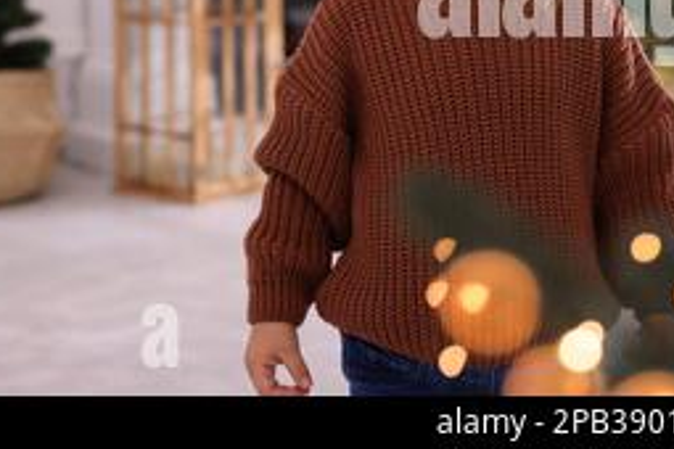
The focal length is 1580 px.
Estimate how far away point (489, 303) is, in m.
0.51
